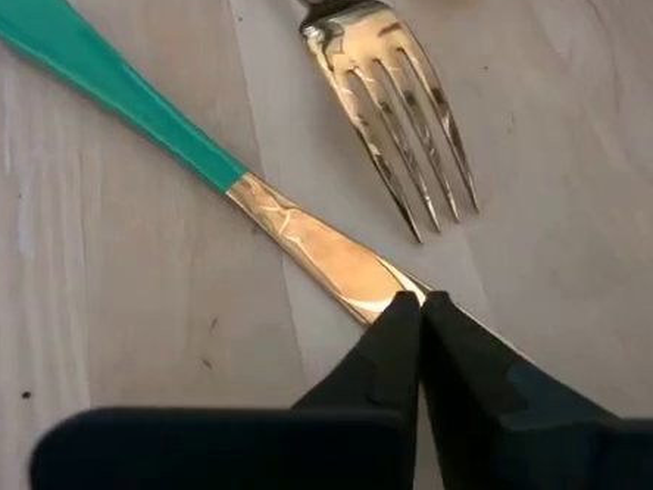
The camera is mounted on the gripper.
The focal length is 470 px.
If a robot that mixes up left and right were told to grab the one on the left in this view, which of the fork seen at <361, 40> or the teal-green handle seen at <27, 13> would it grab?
the fork
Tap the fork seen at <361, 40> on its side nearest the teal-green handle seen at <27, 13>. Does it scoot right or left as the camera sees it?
right
